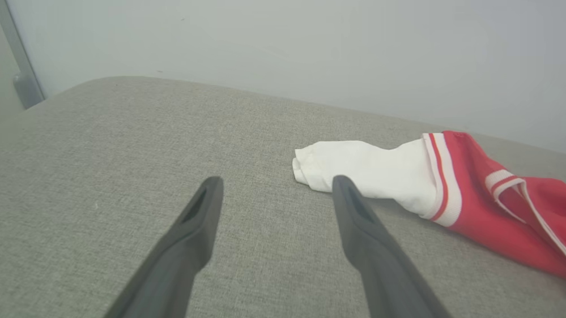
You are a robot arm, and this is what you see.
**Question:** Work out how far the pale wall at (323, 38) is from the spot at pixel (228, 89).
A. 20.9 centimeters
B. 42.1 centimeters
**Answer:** A. 20.9 centimeters

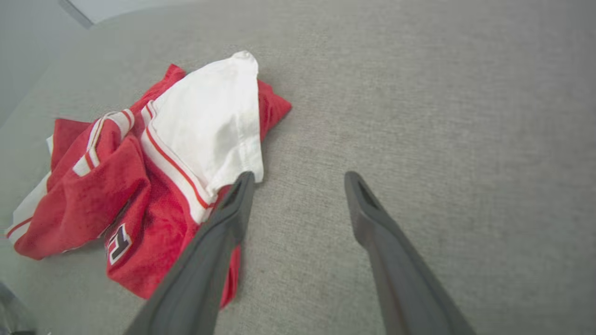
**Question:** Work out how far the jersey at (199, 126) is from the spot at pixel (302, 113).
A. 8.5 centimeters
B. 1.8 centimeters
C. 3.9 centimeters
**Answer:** A. 8.5 centimeters

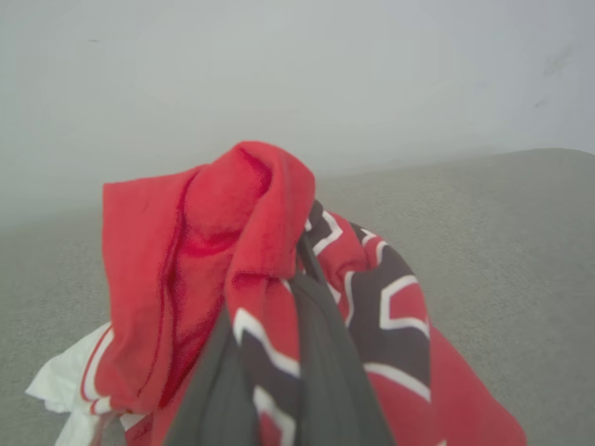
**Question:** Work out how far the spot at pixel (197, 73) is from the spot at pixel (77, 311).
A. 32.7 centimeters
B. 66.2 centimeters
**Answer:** A. 32.7 centimeters

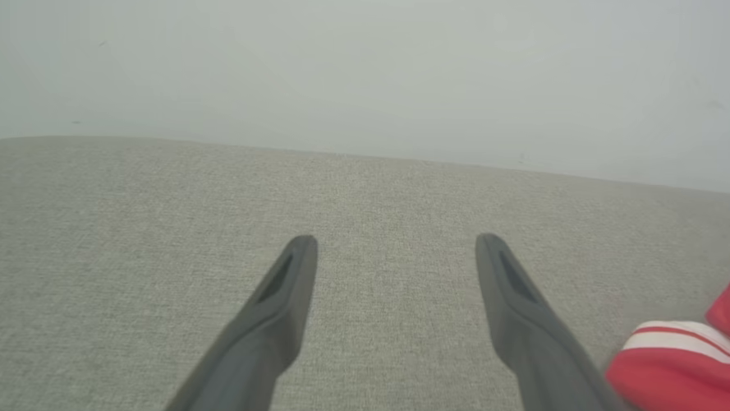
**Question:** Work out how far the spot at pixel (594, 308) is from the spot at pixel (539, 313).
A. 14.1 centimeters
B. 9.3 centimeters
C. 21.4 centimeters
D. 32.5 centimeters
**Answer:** C. 21.4 centimeters

